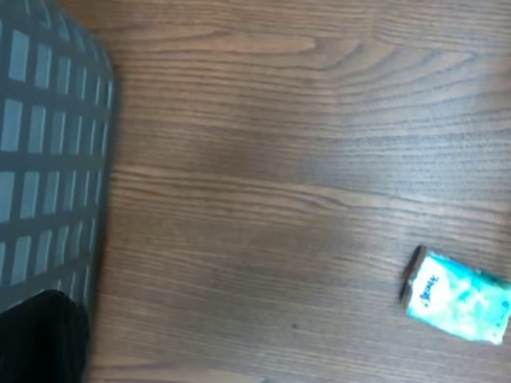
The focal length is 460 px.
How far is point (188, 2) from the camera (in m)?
0.395
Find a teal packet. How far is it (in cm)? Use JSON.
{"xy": [457, 298], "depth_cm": 34.3}
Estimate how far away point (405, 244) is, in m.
0.375
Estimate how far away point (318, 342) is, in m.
0.379
